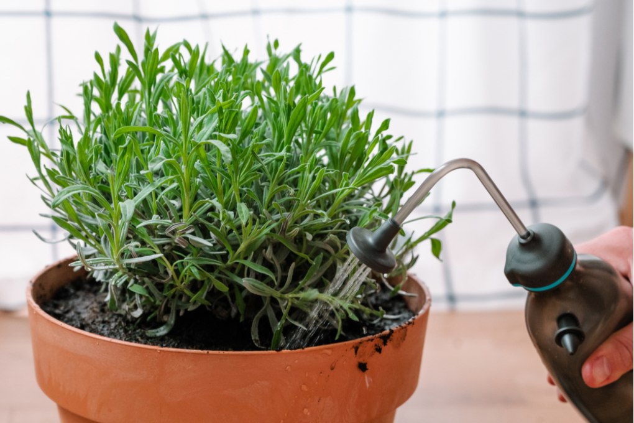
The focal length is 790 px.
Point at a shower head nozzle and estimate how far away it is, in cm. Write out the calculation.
Location: (375, 246)
Edges: (352, 228), (395, 262)
Span in the image = √((395 - 352)² + (262 - 228)²) = 55 px
True span ≈ 2.7 cm
Distance = focal length · true span / span in the image = 790 · 2.7 / 55 = 38.8 cm
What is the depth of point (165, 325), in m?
0.444
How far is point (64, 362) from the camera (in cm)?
41.5
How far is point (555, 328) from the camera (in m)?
0.480
